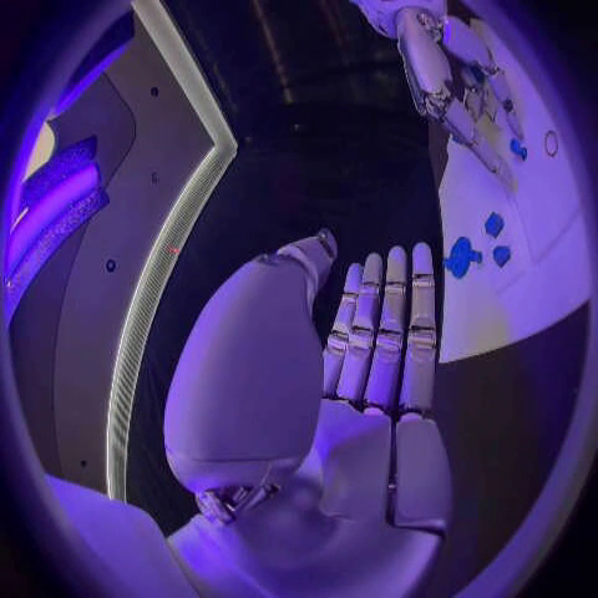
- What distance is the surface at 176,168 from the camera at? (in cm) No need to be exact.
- 107 cm
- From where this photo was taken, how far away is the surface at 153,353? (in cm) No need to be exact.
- 100 cm
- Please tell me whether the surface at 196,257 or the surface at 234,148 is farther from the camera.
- The surface at 234,148
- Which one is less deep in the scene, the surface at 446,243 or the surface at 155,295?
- The surface at 446,243
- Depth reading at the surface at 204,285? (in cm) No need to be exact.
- 98 cm
